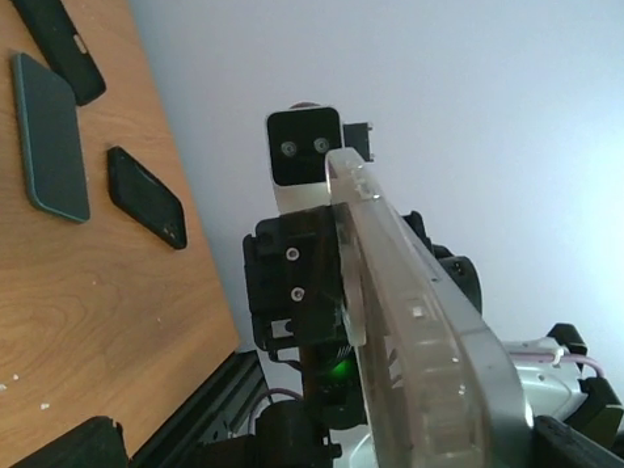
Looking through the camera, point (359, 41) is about 30 inches away.
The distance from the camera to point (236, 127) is 32 inches.
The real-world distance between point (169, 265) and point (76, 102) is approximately 8 inches.
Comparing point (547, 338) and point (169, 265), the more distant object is point (169, 265).
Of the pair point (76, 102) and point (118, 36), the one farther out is point (118, 36).
